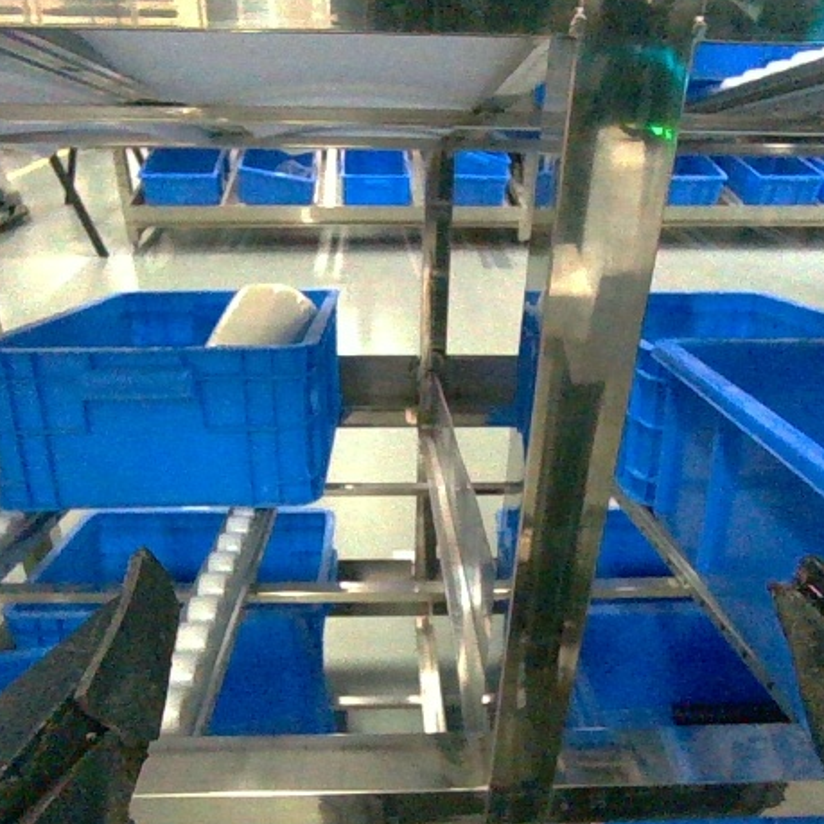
**Could you tell me how far to the left or right the large blue bin at (821, 483) is from the fingers?**
21.0 cm to the right

**What's the left/right, up/down, in/out move that gets the jaws onto the rack at (589, 43)?**
4.4 cm to the right; 5.9 cm up; 17.6 cm forward

**The large blue bin at (821, 483): how far in front of the fingers, along the direction the hand points?**
24.8 cm

